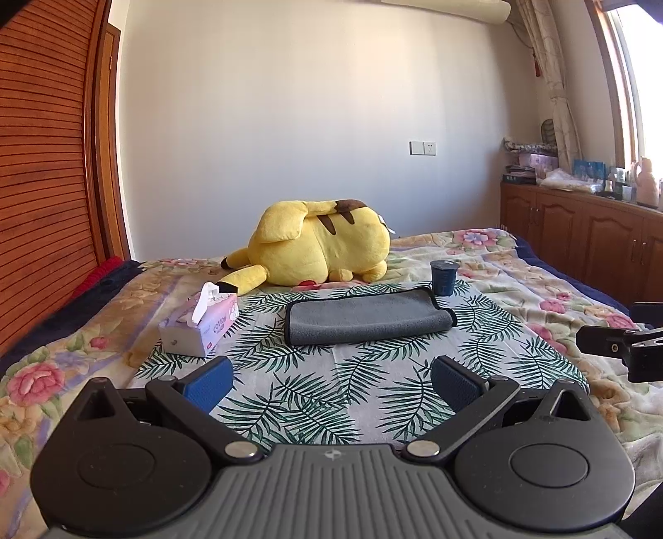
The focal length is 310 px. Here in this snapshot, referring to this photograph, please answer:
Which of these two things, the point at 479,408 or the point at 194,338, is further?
the point at 194,338

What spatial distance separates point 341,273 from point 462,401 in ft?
2.340

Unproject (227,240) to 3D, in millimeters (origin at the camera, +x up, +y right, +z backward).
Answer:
(280, -644, -1765)

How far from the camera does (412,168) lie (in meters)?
1.715

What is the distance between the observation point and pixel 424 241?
3.562 feet

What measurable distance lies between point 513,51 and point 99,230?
102.33 inches

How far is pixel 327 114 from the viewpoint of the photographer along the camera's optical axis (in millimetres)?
1563

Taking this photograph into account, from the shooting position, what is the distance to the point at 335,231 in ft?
2.621

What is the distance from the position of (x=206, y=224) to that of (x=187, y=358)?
4.787 feet

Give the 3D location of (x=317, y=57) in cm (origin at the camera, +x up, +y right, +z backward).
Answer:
(133.7, -10.1, -142.9)

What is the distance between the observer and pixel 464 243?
3.470ft

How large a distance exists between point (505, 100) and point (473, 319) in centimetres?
190.9

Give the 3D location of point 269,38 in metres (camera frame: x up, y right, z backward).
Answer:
(1.465, -0.388, -1.350)

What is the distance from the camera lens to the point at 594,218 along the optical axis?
101.7 centimetres

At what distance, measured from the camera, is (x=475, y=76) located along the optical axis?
151.2 cm

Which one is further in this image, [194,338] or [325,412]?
[194,338]

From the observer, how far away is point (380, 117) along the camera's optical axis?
159.5 cm

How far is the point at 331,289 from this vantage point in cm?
71.3

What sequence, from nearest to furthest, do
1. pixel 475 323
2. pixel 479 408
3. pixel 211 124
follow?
1. pixel 479 408
2. pixel 475 323
3. pixel 211 124

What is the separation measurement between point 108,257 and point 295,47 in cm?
152.2

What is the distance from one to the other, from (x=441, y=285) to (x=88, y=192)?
1.021 metres

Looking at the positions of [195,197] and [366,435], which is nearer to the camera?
[366,435]

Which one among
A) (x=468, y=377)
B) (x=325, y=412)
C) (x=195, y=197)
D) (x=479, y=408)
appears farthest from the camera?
(x=195, y=197)
